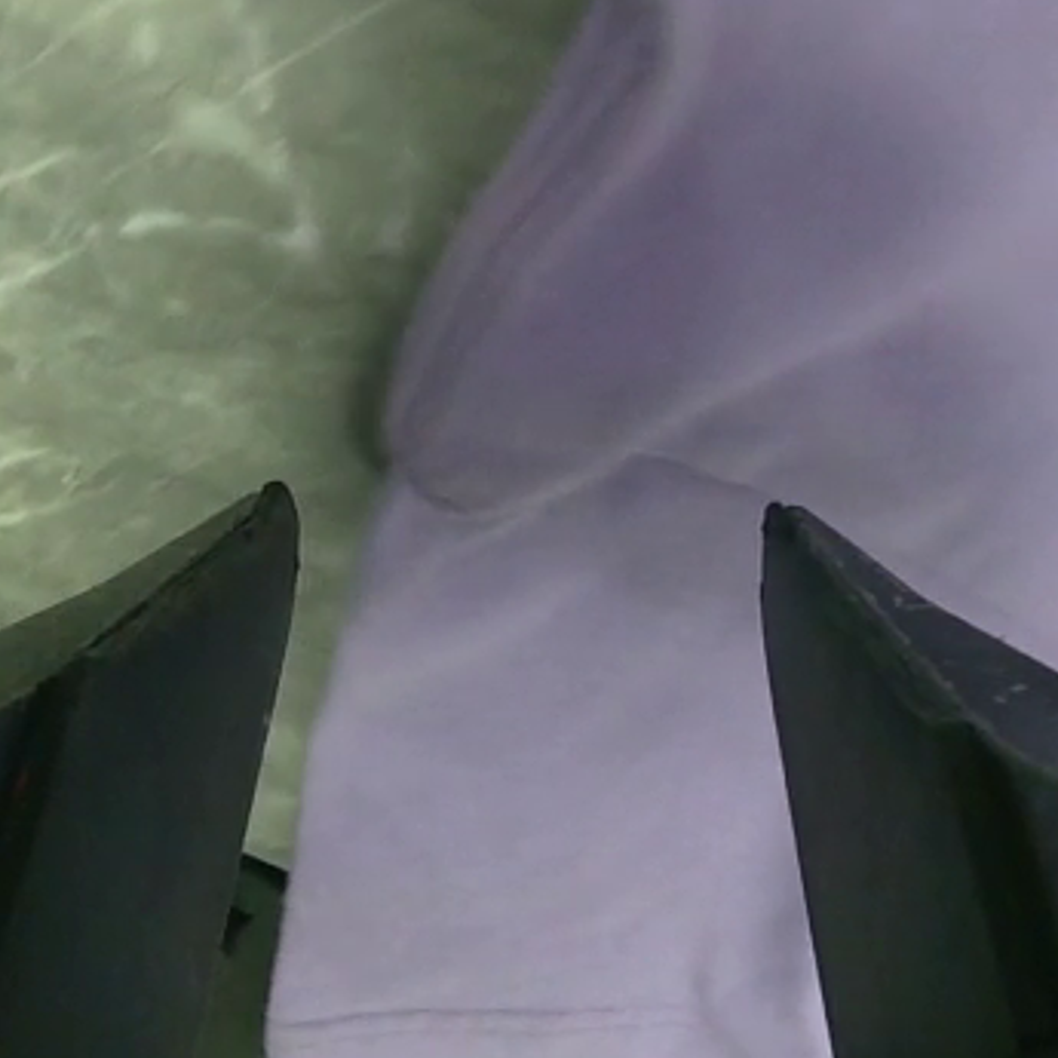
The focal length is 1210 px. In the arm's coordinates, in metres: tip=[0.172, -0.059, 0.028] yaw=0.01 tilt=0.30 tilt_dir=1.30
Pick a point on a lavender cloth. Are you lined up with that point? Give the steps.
Lavender cloth: pixel (854, 237)
Where the gripper would land: (519, 433)
Error right in the picture ≈ 0.043 m
Error up in the picture ≈ 0.028 m
Picture right, in the arm's axes = (cos(yaw), sin(yaw)) = (cos(0.01), sin(0.01)) = (1.000, 0.010)
Picture up, in the arm's axes = (-sin(yaw), cos(yaw)) = (-0.010, 1.000)
Move = error right × picture right + error up × picture up = 0.043 × (1.000, 0.010) + 0.028 × (-0.010, 1.000) = (0.043, 0.028) m
Goal = tip + move = (0.172, -0.059) + (0.043, 0.028) = (0.215, -0.031) m
Distance to move = √(0.043² + 0.028²) = 0.051 m
Lined up (within 0.02 m)? 0.051 ≥ 0.02, so no
